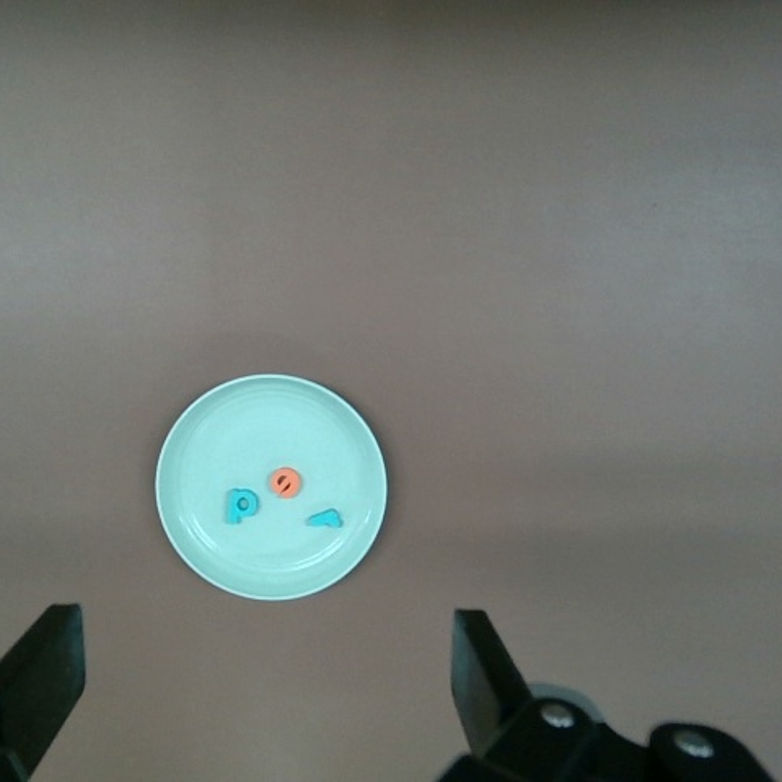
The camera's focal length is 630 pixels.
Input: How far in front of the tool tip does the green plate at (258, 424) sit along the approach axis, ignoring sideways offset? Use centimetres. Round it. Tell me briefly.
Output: Something like 39 cm.
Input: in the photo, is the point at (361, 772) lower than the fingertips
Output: Yes.
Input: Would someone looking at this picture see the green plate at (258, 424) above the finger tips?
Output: Yes.
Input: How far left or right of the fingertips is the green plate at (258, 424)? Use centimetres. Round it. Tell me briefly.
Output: Just about 4 cm to the left.
